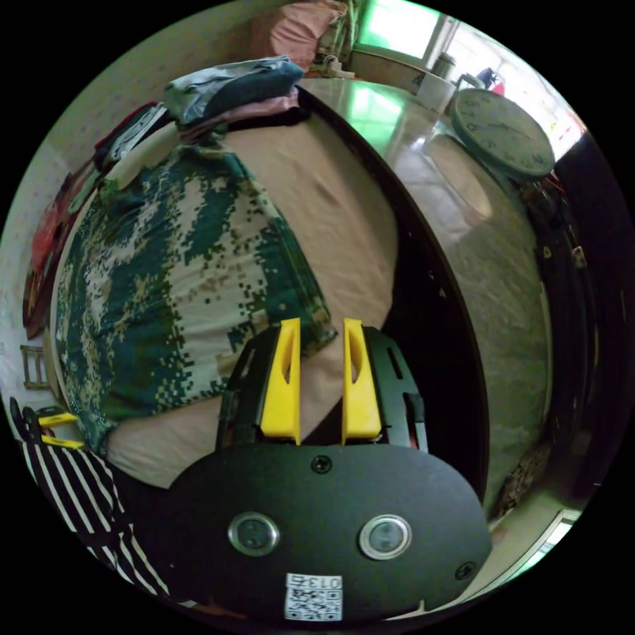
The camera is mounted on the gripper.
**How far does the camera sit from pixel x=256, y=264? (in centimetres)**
23.4 centimetres.

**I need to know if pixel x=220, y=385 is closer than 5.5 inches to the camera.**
No.

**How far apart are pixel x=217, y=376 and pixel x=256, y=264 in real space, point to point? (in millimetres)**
157 millimetres.

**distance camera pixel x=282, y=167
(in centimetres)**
26.8 centimetres.

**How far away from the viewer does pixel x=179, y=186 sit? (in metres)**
0.244 metres.

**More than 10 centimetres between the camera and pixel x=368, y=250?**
Yes.

